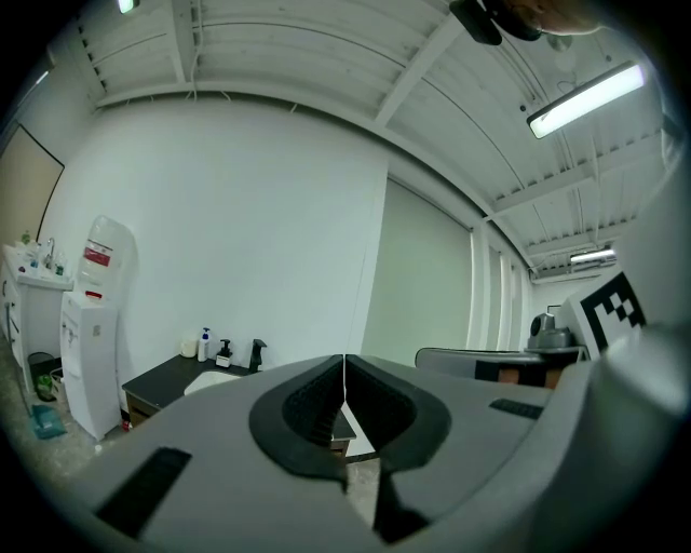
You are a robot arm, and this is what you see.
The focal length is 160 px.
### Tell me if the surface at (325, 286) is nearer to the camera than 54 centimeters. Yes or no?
No

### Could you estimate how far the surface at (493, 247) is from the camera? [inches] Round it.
Roughly 76 inches

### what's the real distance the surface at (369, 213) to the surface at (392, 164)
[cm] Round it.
Roughly 73 centimeters

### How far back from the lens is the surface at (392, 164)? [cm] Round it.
Roughly 133 centimeters

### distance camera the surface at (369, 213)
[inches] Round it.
Roughly 42 inches

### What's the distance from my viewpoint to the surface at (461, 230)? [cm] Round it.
Roughly 169 centimeters

